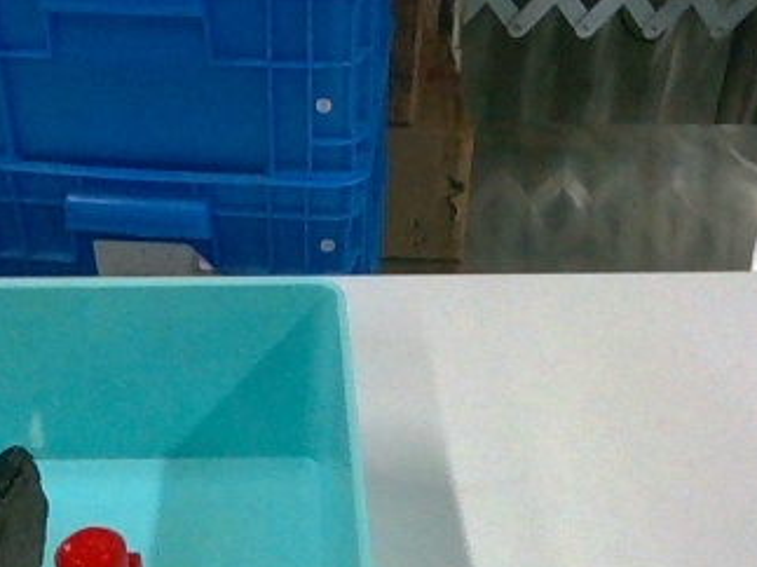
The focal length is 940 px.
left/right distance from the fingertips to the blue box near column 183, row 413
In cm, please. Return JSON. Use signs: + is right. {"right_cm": -7}
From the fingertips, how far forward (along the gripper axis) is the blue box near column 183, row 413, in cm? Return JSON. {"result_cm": 28}
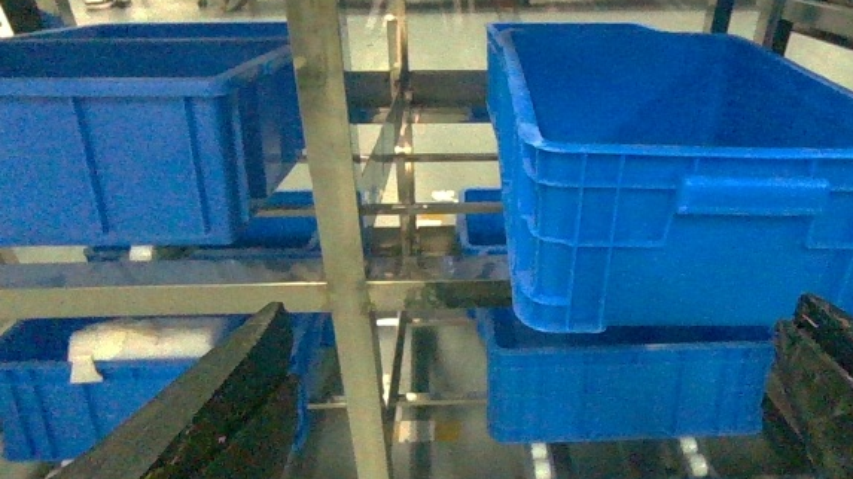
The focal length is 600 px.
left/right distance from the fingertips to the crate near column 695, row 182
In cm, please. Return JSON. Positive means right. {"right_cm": 13}
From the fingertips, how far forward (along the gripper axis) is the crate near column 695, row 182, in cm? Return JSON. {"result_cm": 27}
